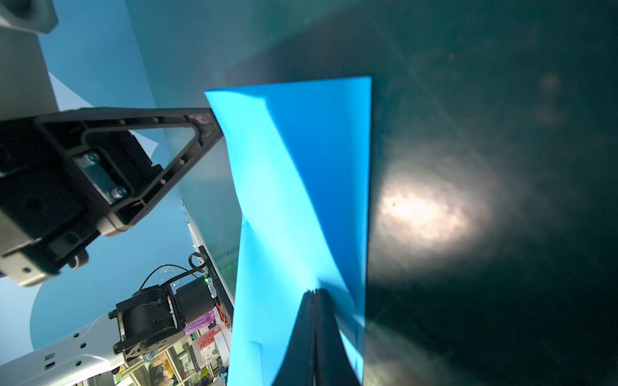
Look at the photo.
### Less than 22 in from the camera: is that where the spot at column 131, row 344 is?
Yes

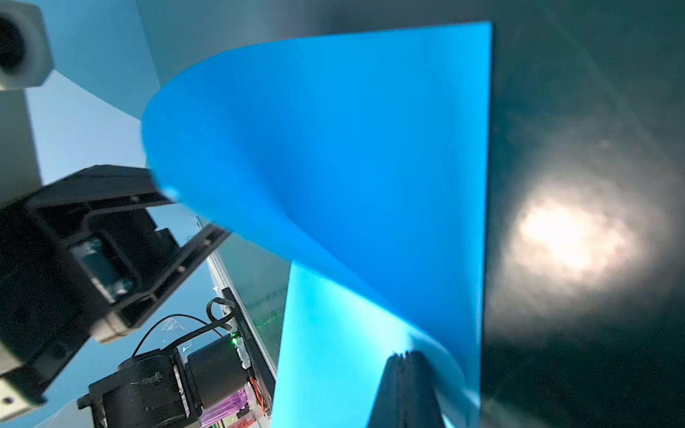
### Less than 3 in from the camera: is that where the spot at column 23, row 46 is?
No

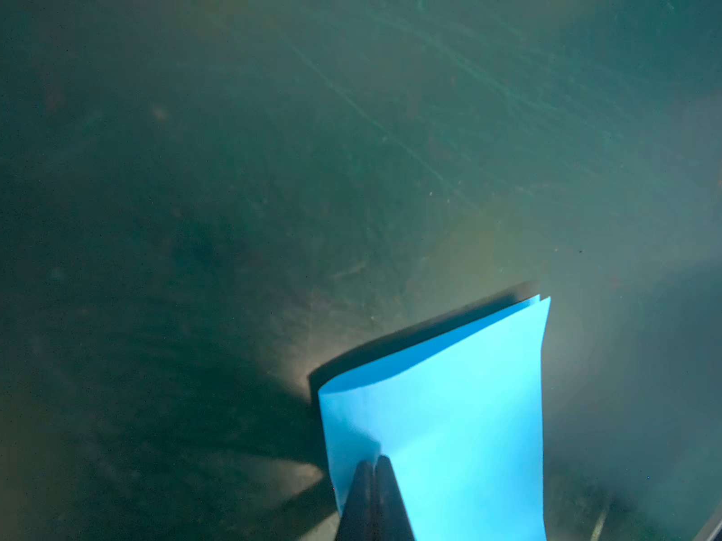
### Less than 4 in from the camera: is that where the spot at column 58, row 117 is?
Yes

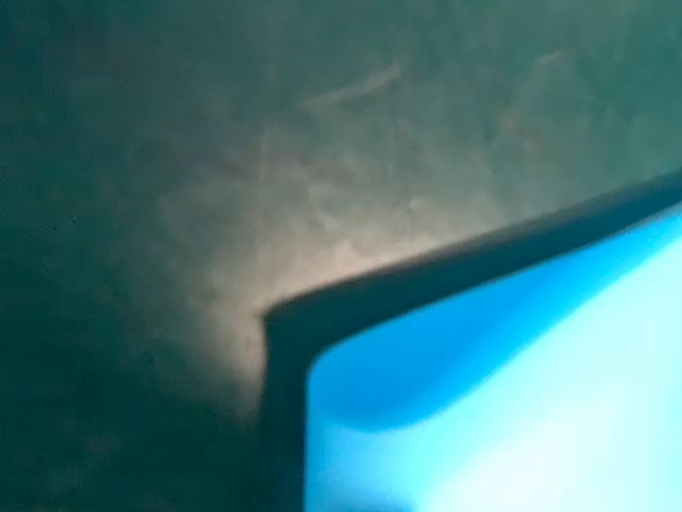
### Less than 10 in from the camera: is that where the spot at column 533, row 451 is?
Yes

